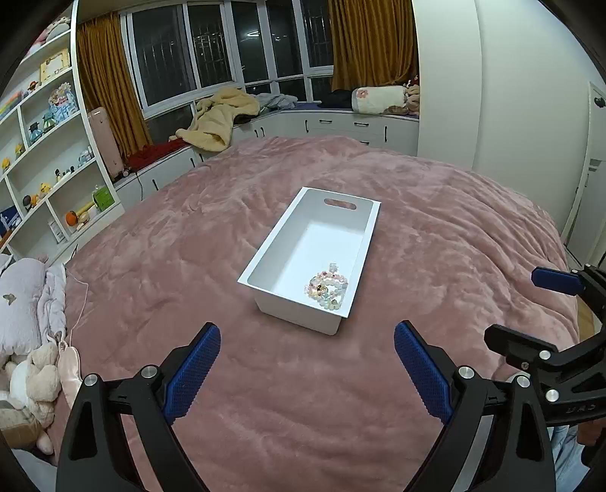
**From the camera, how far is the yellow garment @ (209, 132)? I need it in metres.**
1.544

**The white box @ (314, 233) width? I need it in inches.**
7.1

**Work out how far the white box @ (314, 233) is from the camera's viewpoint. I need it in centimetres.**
57.0

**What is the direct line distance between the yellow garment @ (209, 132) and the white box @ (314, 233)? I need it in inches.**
62.1

